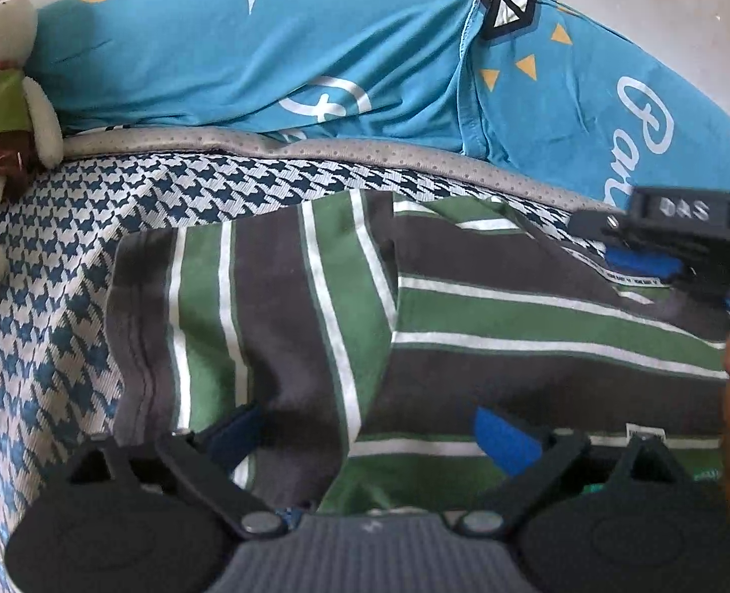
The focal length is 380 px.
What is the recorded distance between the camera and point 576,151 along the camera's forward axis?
0.891 ft

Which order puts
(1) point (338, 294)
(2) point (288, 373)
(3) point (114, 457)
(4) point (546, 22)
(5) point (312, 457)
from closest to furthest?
1. (3) point (114, 457)
2. (5) point (312, 457)
3. (2) point (288, 373)
4. (1) point (338, 294)
5. (4) point (546, 22)

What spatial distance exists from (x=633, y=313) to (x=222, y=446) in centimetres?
24.2

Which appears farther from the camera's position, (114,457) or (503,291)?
(503,291)

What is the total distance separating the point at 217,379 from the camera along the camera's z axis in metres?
0.15

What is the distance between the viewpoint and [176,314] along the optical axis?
0.555 ft

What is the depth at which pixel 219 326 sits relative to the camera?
0.553 feet

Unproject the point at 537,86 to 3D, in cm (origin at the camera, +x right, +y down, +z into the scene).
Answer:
(13.7, -17.3, 24.7)

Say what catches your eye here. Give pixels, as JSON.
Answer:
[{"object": "houndstooth bed", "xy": [36, 339]}]

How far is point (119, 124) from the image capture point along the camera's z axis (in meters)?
0.27

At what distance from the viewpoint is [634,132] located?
25.1 cm

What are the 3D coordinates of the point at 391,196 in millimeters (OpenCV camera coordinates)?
(16, -60, 219)

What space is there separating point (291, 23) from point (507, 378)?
29.1 cm

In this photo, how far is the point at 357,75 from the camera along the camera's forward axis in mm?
255

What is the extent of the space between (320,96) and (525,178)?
176 millimetres

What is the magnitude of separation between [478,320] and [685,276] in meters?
0.12

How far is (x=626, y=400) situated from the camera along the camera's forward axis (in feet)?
0.54
